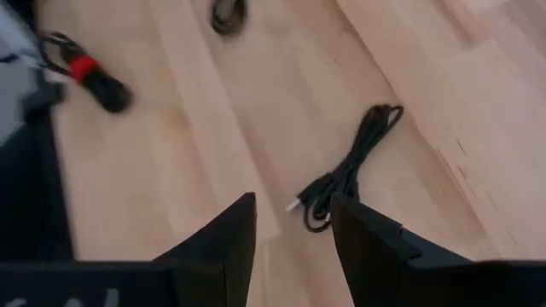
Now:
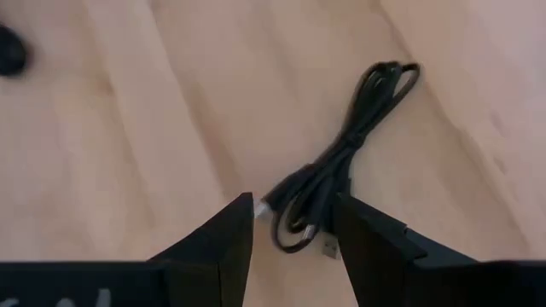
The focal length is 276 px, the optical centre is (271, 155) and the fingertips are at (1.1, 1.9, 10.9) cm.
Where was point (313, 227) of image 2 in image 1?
[330, 216]
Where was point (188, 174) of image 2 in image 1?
[241, 179]
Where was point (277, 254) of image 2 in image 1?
[308, 233]
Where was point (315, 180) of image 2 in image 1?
[332, 184]
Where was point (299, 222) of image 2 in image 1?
[321, 213]
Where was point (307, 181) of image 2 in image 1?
[326, 184]
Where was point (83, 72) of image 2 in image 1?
[167, 110]
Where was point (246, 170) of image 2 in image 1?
[282, 176]
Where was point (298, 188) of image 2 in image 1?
[320, 189]
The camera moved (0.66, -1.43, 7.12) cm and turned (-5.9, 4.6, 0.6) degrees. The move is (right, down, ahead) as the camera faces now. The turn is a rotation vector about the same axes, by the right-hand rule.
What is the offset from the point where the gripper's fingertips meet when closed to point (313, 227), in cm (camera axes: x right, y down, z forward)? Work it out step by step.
Same point in image 1: (330, 216)
Lens distortion: small
Corrected for the turn = (330, 216) rotated by (5.9, -4.6, -0.6) degrees = (307, 186)
Parallax in y = 186 - 227 = -41 px
Pixels from centre = 186 - 155 = 31 px
Depth = (focal length · move down - pixels from centre · move ahead) / parallax = (276 · (-1.43) - 31 · 7.12) / (-41) = (-394.68 - 220.72) / (-41) = -615.4 / (-41) = 15.0 cm
Right of the camera = (x - centre x) · depth / focal length = (313 - 271) · 15.0 / 276 = 2.3 cm
Down from the camera = (y - centre y) · depth / focal length = (227 - 155) · 15.0 / 276 = 3.9 cm
Offset = (right, down, depth) - fingertips = (2.3, 3.9, 15.0) - (1.1, 1.9, 10.9) = (1.2, 2.0, 4.1) cm
If I closed now, would that point be between the fingertips? no
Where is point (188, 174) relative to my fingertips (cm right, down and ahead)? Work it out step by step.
Same point in image 1: (241, 179)
Lens distortion: small
Corrected for the turn = (241, 179) rotated by (5.9, -4.6, -0.6) degrees = (219, 151)
Parallax in x = 219 - 188 = 31 px
Pixels from centre = 219 - 271 = -52 px
Depth = (focal length · move right - pixels from centre · move ahead) / parallax = (276 · 0.66 - (-52) · 7.12) / 31 = (182.16 - (-370.24)) / 31 = 552.4 / 31 = 17.8 cm
Right of the camera = (x - centre x) · depth / focal length = (188 - 271) · 17.8 / 276 = -5.4 cm
Down from the camera = (y - centre y) · depth / focal length = (174 - 155) · 17.8 / 276 = 1.2 cm
Offset = (right, down, depth) - fingertips = (-5.4, 1.2, 17.8) - (1.1, 1.9, 10.9) = (-6.5, -0.7, 6.9) cm
If I closed now, would that point be between the fingertips? no
